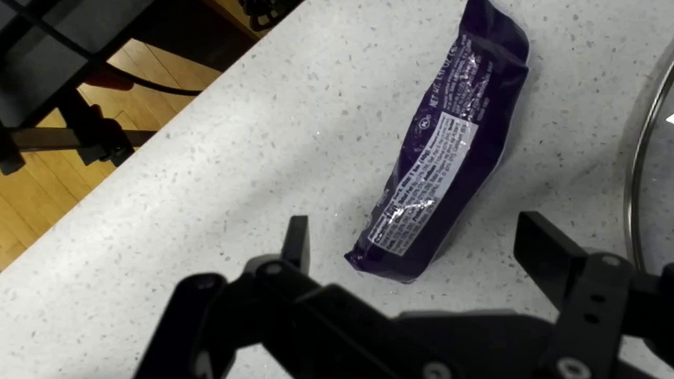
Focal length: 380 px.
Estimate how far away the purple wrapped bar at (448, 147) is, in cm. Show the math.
Actual span ≈ 4.5 cm
Edge pixels: (408, 128), (494, 169)
Span in the image = √((494 - 408)² + (169 - 128)²) = 95 px
Distance = focal length · actual span / span in the image = 380 · 4.5 / 95 = 18.0 cm
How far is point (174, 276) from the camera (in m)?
0.224
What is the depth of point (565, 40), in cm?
19.1
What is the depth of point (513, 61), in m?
0.172
